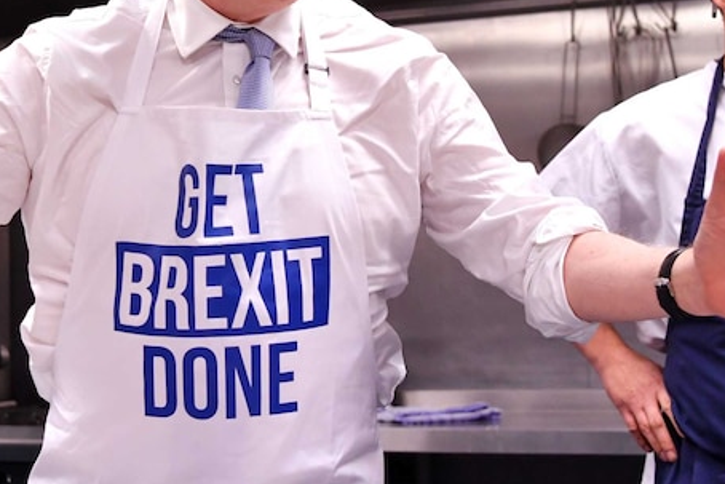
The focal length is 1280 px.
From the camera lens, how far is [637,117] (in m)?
2.34

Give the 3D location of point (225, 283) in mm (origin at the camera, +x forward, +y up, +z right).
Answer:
(1633, -53, -175)

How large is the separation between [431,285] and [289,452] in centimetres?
199

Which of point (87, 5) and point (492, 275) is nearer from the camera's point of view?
point (492, 275)

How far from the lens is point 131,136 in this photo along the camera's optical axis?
1.71m

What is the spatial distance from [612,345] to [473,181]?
597 millimetres

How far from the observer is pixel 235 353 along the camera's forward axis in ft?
5.33

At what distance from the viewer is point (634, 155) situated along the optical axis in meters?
2.34

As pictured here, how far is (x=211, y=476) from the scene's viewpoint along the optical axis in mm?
1626

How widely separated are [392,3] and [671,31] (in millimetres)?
765

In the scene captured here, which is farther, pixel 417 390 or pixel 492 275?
pixel 417 390

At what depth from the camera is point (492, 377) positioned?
3530 millimetres

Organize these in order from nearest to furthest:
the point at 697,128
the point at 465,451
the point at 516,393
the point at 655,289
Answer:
the point at 655,289, the point at 697,128, the point at 465,451, the point at 516,393

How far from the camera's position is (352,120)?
179 cm

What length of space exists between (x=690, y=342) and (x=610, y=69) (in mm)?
1556

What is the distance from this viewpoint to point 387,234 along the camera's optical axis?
1793 millimetres

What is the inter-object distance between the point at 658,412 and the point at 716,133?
1.62 ft

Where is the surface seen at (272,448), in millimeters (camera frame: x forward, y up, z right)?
(1630, -262, -115)

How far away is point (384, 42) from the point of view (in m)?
1.85

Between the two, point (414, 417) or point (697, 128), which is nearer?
point (697, 128)

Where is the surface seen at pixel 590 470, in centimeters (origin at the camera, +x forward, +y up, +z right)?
(346, -60, 59)

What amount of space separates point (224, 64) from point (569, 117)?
195cm

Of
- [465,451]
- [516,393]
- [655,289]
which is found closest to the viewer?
[655,289]
